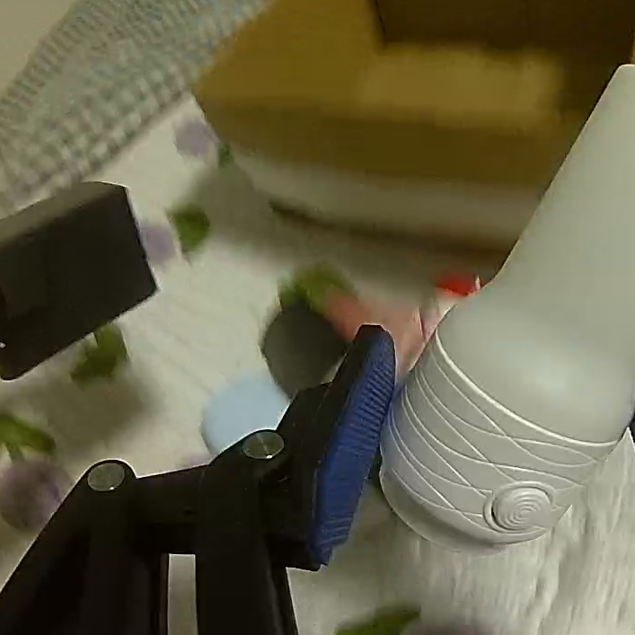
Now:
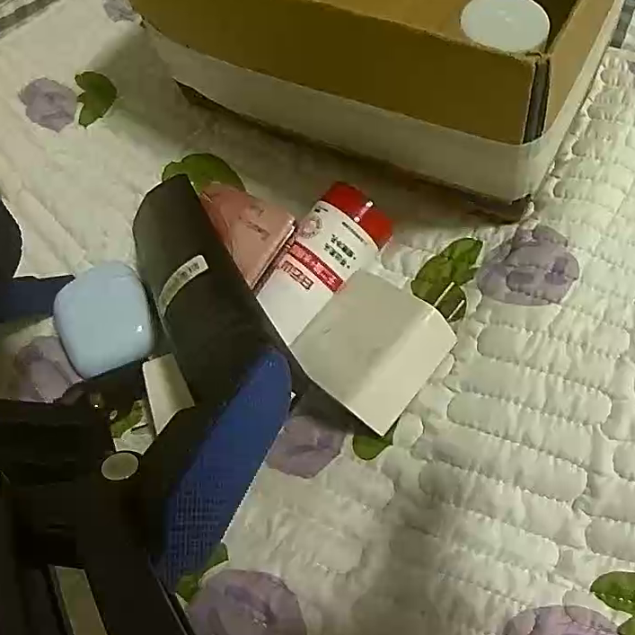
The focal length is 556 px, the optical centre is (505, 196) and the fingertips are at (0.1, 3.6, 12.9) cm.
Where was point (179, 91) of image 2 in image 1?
[272, 211]
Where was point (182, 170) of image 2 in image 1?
[297, 284]
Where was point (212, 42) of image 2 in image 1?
[304, 160]
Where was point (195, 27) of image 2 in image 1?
[286, 149]
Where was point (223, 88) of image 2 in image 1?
[319, 201]
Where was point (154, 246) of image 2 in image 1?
[291, 362]
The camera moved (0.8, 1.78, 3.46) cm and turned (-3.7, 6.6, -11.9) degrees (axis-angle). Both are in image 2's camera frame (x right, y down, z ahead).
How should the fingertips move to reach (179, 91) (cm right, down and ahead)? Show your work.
In image 1: (272, 211)
Lens distortion: too large to triangulate
Depth ≈ 28.3 cm
Right of the camera ≈ -19.3 cm
Down from the camera ≈ -6.2 cm
Offset = (right, down, depth) - fingertips = (-19.3, -6.2, 28.3) - (0.1, 3.6, 12.9) = (-19.4, -9.8, 15.4) cm
Between the fingers? no
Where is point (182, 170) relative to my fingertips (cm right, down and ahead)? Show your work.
In image 1: (297, 284)
Lens distortion: too large to triangulate
Depth ≈ 25.2 cm
Right of the camera ≈ -16.7 cm
Down from the camera ≈ -1.3 cm
Offset = (right, down, depth) - fingertips = (-16.7, -1.3, 25.2) - (0.1, 3.6, 12.9) = (-16.8, -4.9, 12.3) cm
Between the fingers? no
